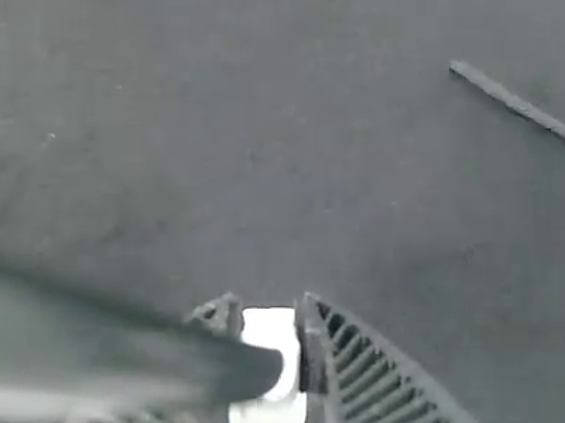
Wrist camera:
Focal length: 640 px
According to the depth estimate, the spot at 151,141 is 8.3 inches from the camera.
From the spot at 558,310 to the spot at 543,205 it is 1.4 inches.
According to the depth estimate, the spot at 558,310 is 8.1 inches from the camera.
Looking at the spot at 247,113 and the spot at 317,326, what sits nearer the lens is the spot at 317,326.
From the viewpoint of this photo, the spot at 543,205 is 8.5 inches away.
